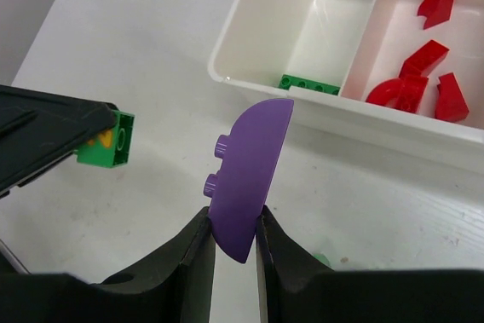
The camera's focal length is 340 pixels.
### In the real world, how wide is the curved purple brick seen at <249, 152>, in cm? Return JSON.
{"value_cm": 1.9}

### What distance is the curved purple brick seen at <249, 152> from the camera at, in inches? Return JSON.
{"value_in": 4.8}

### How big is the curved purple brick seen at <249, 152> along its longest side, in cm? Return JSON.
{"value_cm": 5.4}

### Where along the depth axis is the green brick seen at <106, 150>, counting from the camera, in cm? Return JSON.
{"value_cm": 17.9}

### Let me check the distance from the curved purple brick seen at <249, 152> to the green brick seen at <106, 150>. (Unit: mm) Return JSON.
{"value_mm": 96}

